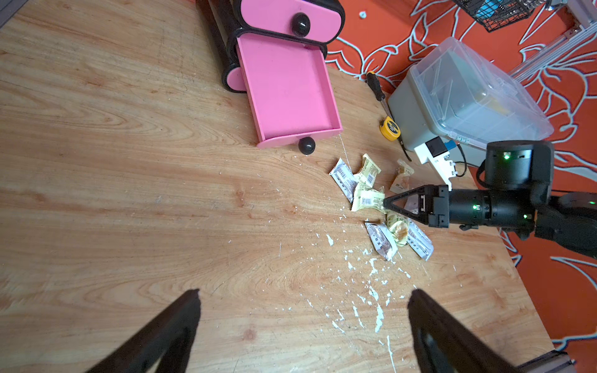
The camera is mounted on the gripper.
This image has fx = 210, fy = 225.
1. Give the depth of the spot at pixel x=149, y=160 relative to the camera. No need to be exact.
about 0.28 m
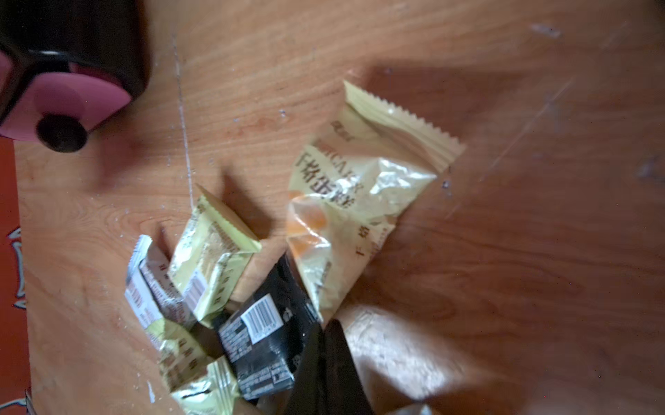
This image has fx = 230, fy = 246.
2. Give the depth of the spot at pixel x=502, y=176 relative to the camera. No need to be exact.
about 0.08 m
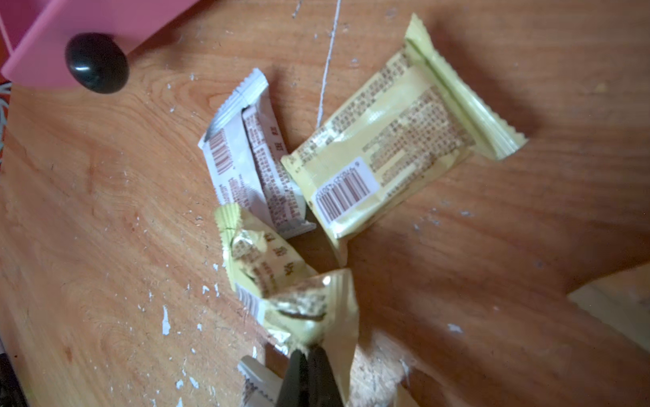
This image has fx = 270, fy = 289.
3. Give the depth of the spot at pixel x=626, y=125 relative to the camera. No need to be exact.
about 0.09 m
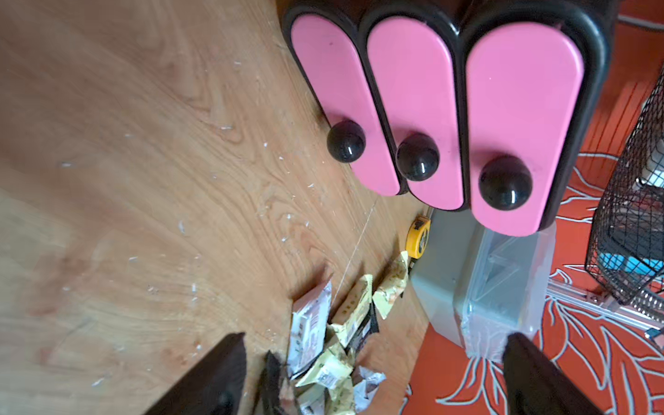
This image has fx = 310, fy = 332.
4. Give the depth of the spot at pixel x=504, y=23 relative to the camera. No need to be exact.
about 0.12 m
